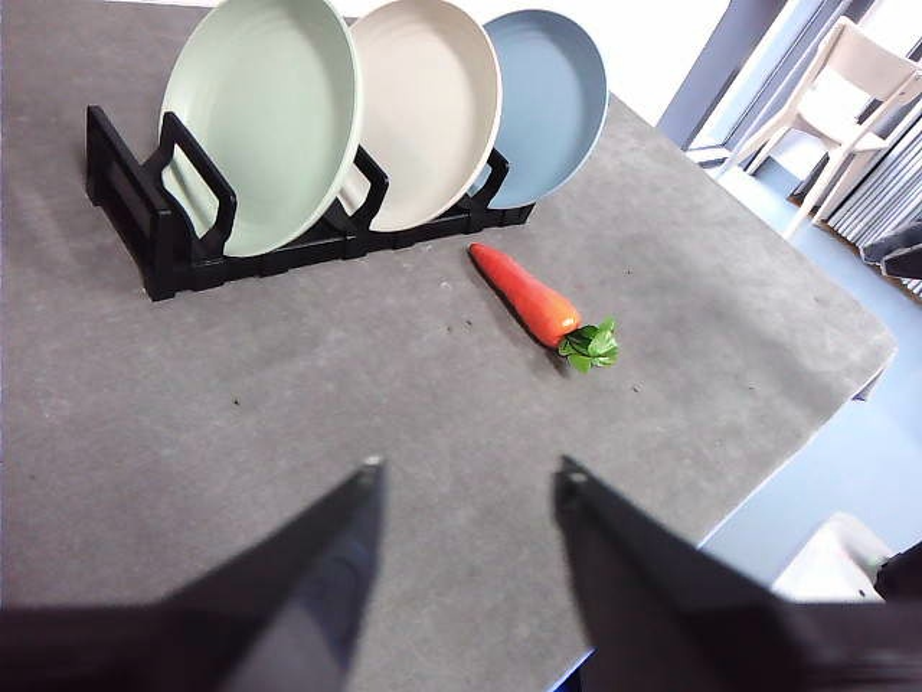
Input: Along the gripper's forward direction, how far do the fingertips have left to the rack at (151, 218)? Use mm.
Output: Around 300mm to go.
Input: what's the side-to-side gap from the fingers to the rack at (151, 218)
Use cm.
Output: 20.1cm to the left, approximately.
